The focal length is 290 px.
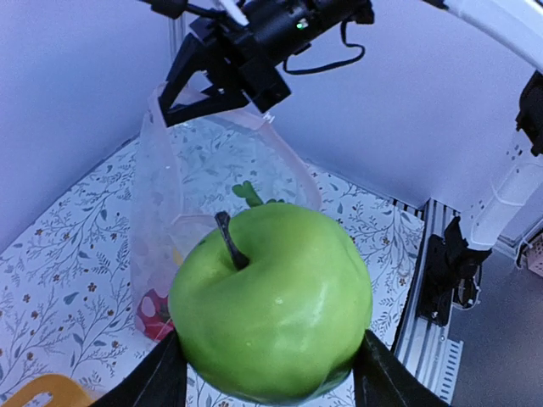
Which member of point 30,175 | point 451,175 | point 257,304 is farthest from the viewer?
point 451,175

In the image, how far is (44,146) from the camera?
46.1 cm

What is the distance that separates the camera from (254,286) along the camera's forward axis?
7.9 centimetres

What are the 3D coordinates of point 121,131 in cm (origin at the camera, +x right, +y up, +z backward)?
(-37.0, 17.3, -65.1)

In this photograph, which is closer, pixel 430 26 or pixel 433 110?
pixel 430 26

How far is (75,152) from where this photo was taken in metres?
0.54

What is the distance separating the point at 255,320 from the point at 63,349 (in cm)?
45.9

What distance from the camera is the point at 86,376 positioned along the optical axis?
317 mm

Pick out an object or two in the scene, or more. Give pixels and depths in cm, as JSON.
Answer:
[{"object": "green apple", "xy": [271, 301], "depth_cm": 7.6}]

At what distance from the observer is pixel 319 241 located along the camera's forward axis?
0.09m

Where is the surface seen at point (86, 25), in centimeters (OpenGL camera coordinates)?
(-35.9, 34.3, -41.8)

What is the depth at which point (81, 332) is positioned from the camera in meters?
0.36

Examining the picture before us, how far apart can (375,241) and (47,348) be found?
622 mm

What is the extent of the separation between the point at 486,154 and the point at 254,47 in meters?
0.59

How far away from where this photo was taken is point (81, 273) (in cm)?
42.4

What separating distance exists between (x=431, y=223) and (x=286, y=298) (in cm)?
62.7

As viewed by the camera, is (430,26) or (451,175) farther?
(451,175)

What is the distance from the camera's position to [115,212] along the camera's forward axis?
51.7cm
